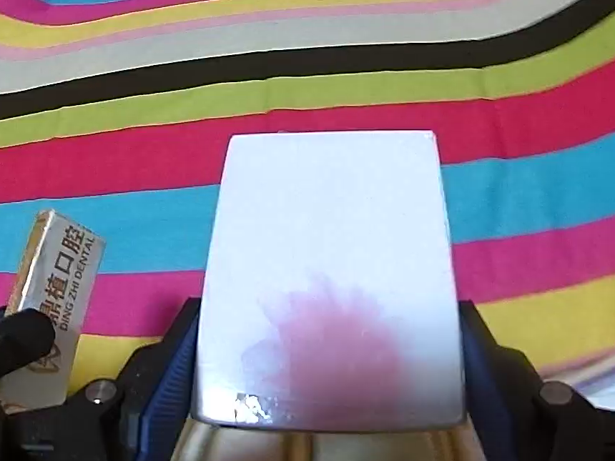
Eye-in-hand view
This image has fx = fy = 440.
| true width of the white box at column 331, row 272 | 61 mm |
